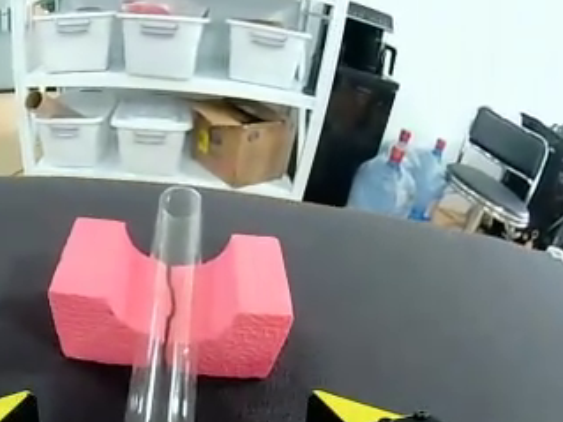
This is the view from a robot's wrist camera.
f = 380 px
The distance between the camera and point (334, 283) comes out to 203 mm.
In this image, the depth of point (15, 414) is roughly 68 mm.
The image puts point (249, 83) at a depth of 1320 mm.
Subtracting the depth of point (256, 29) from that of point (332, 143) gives 449 mm.
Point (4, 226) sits 168 mm from the camera.
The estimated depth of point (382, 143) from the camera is 1762 mm.
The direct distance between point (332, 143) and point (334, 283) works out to 1496 mm.
